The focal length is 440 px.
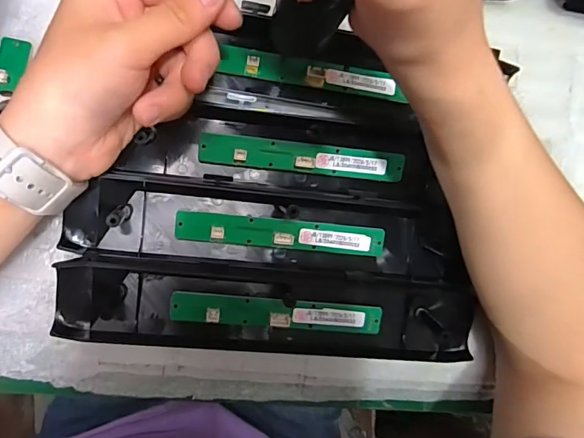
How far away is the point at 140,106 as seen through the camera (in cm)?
20.1

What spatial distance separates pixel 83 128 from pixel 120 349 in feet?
0.50

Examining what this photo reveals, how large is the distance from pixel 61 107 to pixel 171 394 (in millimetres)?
194

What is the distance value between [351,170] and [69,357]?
221mm

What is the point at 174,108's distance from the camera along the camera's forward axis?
212mm

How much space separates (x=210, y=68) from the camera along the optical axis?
0.20 metres

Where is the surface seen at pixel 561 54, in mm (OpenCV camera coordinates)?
(203, -125, 355)

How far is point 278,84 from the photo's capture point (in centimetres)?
29.9

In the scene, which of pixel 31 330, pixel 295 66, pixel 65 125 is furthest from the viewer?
pixel 295 66

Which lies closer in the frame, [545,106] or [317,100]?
[317,100]

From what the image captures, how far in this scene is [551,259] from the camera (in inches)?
9.30

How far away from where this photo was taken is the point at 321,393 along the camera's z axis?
307mm

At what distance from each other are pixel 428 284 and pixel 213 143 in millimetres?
176

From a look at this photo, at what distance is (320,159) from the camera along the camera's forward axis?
0.30 meters

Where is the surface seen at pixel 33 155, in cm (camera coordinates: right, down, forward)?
(-11.3, -2.8, 18.2)

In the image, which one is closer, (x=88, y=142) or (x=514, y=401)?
(x=88, y=142)

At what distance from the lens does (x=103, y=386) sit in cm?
27.5

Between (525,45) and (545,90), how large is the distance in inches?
1.45

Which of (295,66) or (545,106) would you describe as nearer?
(295,66)

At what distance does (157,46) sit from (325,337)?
0.21 m

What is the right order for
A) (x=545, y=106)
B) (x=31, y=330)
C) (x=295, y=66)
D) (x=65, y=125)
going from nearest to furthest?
(x=65, y=125) → (x=31, y=330) → (x=295, y=66) → (x=545, y=106)

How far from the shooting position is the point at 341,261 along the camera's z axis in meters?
0.31

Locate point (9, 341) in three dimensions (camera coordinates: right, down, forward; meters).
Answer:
(-0.177, 0.077, 0.261)
